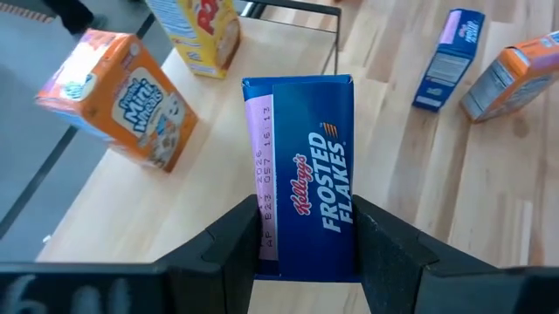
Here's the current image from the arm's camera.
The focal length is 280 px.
object width the blue cereal box at (300, 107)	3cm.
the orange box at (109, 91) span	12cm.
width of the orange box at (109, 91) in scene	8cm.
the blue cereal box at (300, 107) distance from lens	9cm.
